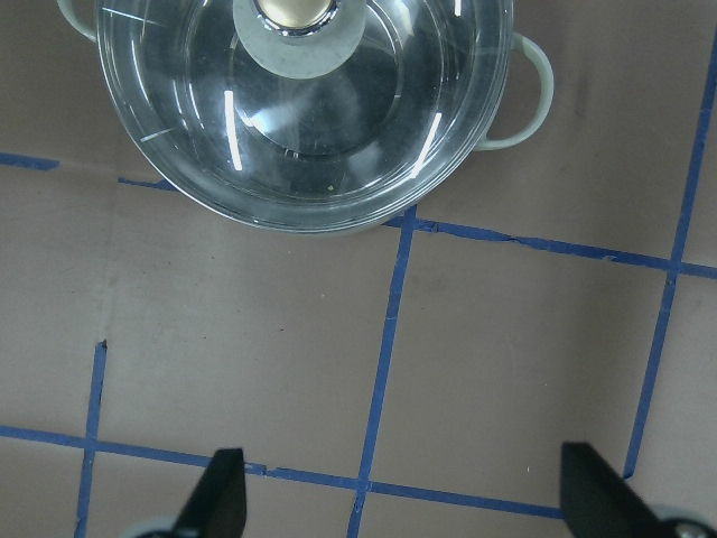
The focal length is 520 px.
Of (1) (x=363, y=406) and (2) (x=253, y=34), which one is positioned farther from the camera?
(1) (x=363, y=406)

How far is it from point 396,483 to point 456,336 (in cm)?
14.7

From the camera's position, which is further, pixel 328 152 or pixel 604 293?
pixel 604 293

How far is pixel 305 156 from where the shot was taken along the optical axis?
40.9 centimetres

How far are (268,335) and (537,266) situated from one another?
0.803 feet

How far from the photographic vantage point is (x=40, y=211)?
1.473ft

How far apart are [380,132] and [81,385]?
0.34 m

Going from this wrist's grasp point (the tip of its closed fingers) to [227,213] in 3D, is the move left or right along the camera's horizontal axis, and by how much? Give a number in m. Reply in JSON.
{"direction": "left", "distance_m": 0.093}

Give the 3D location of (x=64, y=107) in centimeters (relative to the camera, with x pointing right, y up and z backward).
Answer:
(-25.1, 13.9, -43.9)

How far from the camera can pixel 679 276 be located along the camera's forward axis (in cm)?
46.0

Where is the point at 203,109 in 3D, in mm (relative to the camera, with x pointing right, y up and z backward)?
(-116, 119, -384)

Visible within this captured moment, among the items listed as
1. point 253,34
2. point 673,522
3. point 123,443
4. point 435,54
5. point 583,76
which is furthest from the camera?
point 123,443

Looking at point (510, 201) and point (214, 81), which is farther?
point (510, 201)

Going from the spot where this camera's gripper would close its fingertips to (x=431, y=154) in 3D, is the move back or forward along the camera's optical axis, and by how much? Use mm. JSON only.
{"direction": "forward", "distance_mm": 178}

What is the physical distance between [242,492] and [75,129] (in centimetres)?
40.7

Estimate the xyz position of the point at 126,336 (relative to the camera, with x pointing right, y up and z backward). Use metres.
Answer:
(-0.208, -0.059, -0.461)

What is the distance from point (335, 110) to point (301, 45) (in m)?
0.13

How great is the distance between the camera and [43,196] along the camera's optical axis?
448mm

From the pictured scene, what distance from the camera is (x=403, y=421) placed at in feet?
1.55

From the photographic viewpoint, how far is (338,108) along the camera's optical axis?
0.41 metres

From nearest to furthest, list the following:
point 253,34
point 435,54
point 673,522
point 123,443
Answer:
point 673,522, point 253,34, point 435,54, point 123,443

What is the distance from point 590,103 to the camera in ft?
1.45

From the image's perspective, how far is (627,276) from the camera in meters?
0.46

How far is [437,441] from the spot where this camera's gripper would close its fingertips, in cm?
33.3

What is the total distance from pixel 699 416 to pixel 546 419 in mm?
142

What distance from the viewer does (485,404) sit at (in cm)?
47.1

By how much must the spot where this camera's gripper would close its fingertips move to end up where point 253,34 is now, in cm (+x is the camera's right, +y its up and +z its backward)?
(-6.8, 18.2, -11.3)
